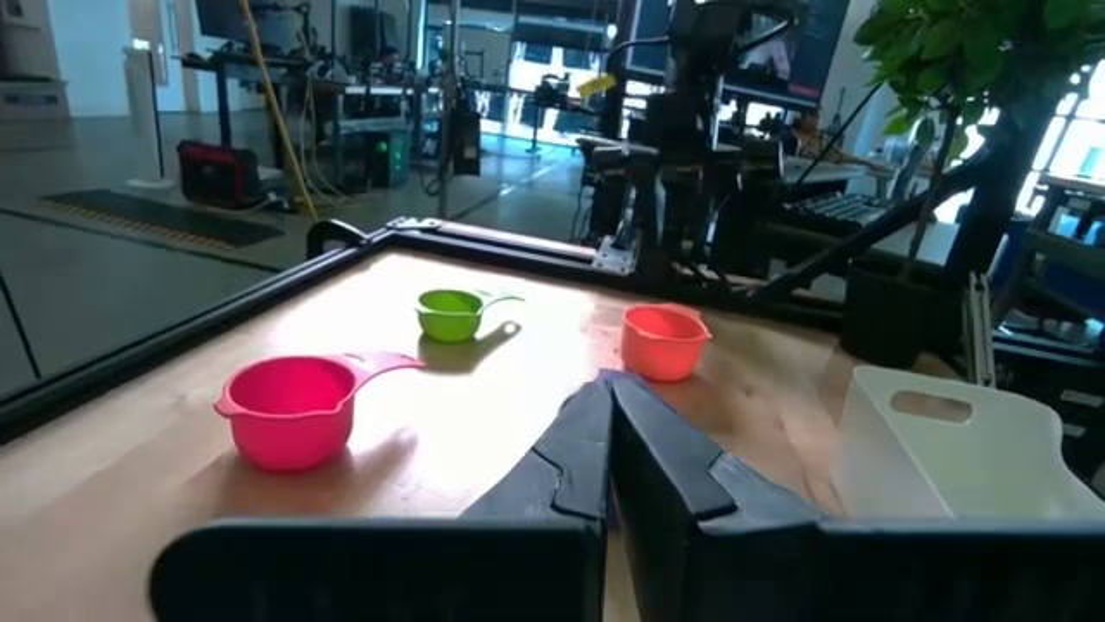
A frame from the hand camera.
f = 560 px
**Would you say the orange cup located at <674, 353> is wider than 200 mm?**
no

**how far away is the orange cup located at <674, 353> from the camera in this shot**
524 mm

